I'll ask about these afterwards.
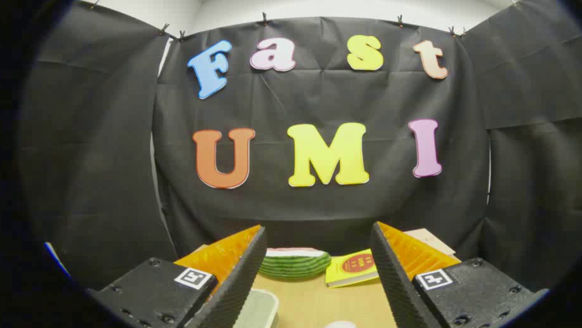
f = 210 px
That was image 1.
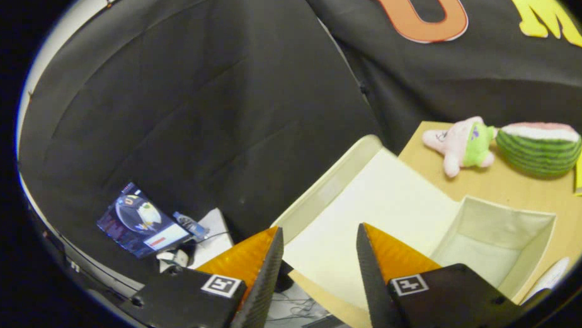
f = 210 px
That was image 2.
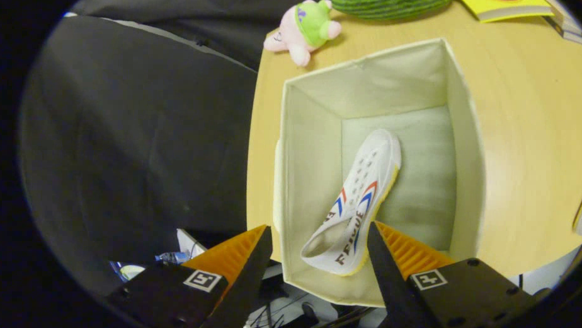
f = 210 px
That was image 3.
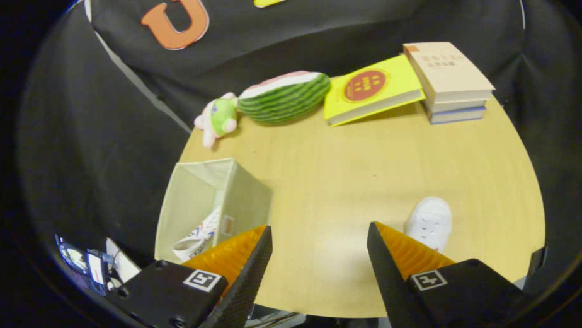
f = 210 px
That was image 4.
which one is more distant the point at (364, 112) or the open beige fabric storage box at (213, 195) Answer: open beige fabric storage box at (213, 195)
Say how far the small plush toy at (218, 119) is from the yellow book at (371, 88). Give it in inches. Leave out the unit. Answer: 18.7
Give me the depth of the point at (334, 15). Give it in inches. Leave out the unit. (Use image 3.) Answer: 16.5
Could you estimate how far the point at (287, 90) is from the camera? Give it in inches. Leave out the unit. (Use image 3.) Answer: 9.1
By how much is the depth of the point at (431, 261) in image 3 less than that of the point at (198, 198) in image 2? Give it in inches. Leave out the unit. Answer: 32.2
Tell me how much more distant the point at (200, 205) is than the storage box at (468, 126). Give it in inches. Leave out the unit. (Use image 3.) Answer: 31.7
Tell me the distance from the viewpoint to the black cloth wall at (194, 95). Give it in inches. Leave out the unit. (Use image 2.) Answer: 27.6
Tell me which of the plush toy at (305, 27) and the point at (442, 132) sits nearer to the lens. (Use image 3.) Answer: point at (442, 132)
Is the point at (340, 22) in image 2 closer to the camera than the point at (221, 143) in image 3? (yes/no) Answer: Yes.
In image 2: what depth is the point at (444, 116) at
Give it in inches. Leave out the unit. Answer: 24.3
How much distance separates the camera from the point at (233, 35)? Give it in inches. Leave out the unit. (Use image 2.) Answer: 24.6
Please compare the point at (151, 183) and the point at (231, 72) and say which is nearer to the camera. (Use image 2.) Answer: point at (231, 72)
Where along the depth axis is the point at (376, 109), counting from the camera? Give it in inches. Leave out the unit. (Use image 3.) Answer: 11.3
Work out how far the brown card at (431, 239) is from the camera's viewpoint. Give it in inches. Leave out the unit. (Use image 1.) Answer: 23.2
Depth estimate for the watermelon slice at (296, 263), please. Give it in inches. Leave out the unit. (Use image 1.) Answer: 23.8
